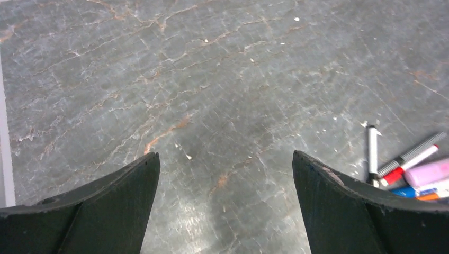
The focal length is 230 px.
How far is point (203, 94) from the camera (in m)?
0.343
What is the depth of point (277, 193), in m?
0.316
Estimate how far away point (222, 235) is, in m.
0.300
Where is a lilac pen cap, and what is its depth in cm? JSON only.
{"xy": [426, 174], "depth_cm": 31.6}
